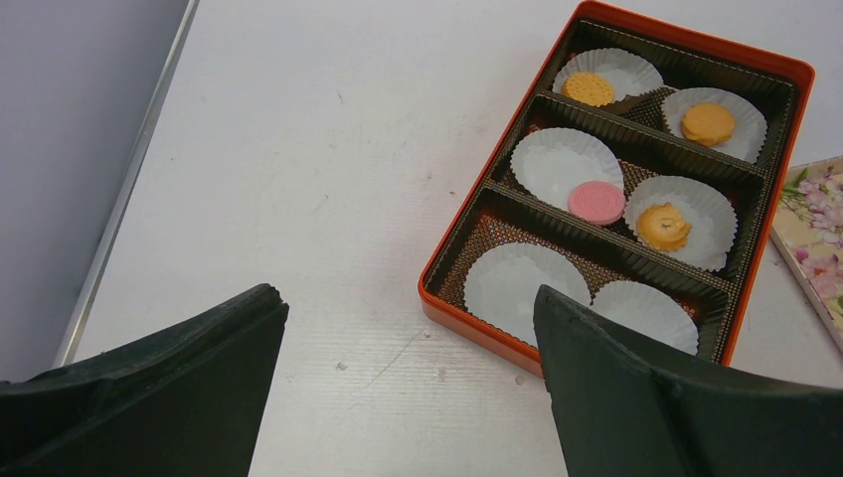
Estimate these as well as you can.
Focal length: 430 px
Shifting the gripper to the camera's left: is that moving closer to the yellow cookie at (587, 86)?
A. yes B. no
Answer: B
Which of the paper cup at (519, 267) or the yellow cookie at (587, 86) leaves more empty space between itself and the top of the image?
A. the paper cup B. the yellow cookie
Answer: A
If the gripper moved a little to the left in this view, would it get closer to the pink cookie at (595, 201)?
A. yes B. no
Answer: B
